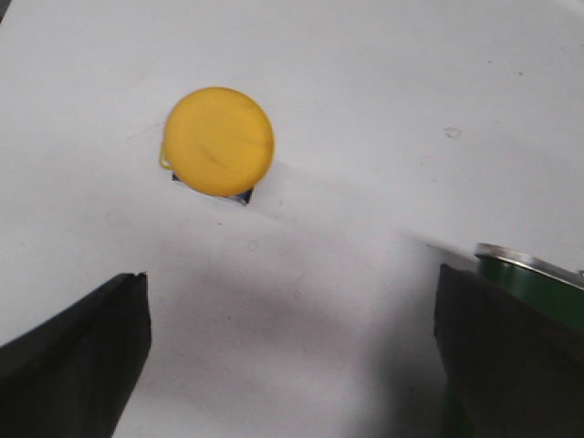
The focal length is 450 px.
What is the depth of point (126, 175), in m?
0.221
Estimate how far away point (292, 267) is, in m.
0.229
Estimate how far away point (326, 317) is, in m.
0.230
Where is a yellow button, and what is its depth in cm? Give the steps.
Location: (217, 146)
Edge pixels: (166, 124), (271, 158)
Apparent size = sqrt((271 - 166)^2 + (158 - 124)^2) = 110 px
True size: about 3.8 cm
Depth = focal length * true size / apparent size = 450 * 3.8 / 110 = 15.5 cm
